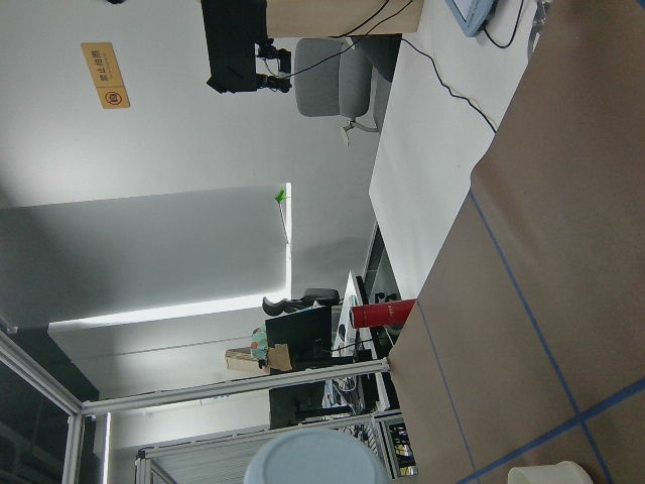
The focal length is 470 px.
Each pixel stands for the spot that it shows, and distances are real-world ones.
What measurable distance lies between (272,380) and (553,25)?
1.14 metres

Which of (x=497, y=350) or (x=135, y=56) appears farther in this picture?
(x=135, y=56)

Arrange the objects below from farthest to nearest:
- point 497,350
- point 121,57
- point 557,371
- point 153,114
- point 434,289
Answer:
point 153,114 > point 121,57 > point 434,289 > point 497,350 > point 557,371

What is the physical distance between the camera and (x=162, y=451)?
1850 millimetres

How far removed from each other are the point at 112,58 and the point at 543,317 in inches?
100.15

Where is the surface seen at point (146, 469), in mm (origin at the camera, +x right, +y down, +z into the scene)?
(-683, 883, 1795)

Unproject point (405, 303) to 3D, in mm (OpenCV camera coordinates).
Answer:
(239, 183, 1361)

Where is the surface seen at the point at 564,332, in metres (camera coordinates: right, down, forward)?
(0.318, 0.121, 0.614)

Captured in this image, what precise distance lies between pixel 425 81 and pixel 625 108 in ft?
2.54

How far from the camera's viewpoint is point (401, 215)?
1.49 m

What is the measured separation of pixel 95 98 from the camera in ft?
8.61

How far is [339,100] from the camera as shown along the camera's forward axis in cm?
265.4

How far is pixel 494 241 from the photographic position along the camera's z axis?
0.76m

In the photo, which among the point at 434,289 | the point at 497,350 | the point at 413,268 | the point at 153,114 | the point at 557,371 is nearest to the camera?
the point at 557,371

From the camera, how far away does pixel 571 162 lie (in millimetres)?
566

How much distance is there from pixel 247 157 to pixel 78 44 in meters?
1.18

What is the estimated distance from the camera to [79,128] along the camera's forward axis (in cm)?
275.5

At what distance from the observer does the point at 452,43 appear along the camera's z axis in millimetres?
1047

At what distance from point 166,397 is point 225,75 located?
91.8cm

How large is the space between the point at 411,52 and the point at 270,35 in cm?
38.9

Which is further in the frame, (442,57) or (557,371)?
(442,57)

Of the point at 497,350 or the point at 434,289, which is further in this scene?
the point at 434,289

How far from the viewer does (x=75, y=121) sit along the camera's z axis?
8.908 ft
